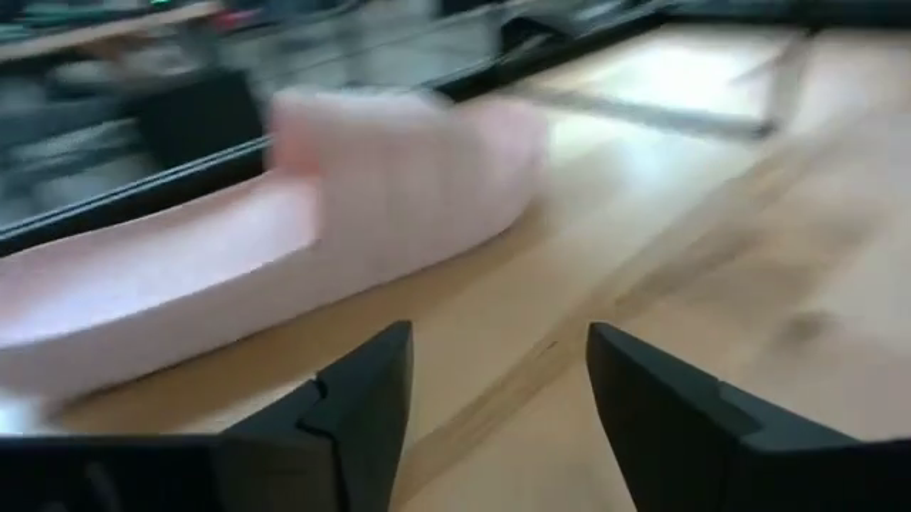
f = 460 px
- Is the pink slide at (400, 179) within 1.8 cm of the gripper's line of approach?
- no
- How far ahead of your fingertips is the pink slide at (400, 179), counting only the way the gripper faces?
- 72 mm
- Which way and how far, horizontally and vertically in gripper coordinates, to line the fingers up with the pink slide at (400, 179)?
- 32 mm left, then 25 mm up
